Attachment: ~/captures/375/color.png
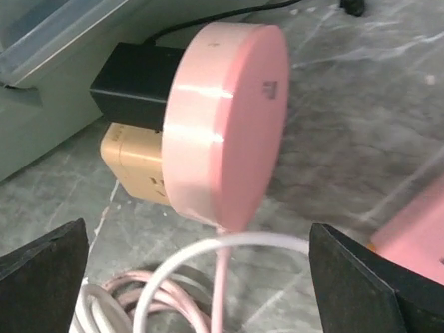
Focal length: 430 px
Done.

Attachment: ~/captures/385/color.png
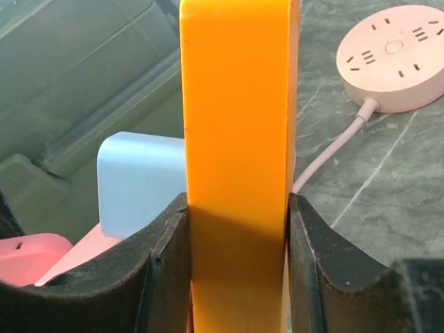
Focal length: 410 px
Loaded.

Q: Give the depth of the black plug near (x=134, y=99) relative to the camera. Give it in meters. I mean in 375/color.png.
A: Approx. 0.198 meters.
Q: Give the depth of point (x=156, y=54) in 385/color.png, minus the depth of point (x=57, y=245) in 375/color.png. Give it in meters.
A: 0.206 meters.
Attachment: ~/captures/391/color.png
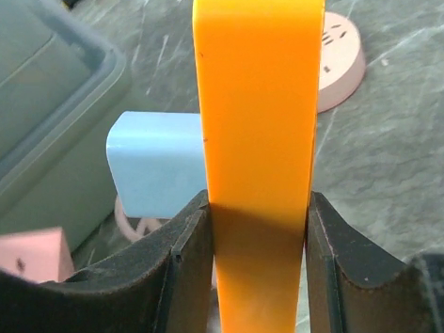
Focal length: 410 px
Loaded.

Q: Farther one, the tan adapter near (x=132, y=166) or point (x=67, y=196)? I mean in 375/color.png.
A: Point (x=67, y=196).
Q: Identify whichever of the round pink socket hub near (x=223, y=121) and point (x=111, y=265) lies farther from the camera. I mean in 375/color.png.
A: Point (x=111, y=265).
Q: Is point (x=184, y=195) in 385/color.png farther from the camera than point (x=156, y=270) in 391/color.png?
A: Yes.
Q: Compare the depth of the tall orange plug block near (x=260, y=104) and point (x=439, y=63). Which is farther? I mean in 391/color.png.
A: Point (x=439, y=63).
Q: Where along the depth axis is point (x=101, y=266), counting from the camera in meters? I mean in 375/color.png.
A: Approx. 0.305 meters.
